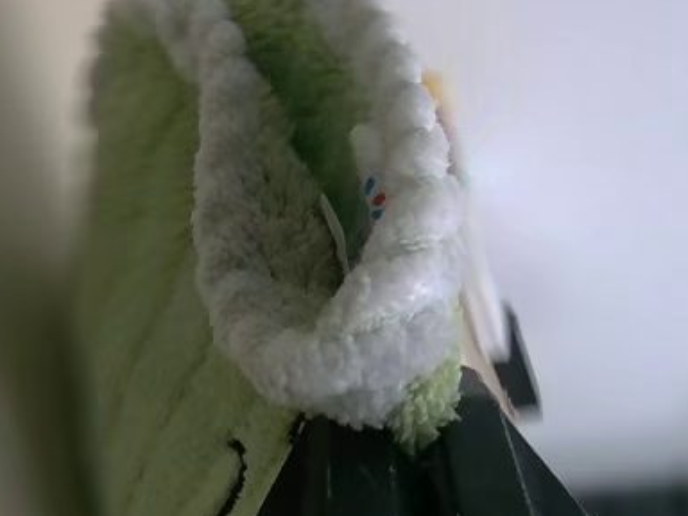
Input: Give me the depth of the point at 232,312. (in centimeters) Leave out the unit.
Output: 7.7
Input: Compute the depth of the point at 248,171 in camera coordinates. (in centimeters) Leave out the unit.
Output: 9.6
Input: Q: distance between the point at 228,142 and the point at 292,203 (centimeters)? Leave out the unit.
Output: 1.2
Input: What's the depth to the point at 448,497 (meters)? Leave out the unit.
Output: 0.065
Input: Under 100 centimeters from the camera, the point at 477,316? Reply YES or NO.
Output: YES.
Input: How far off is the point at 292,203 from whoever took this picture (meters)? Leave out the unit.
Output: 0.097
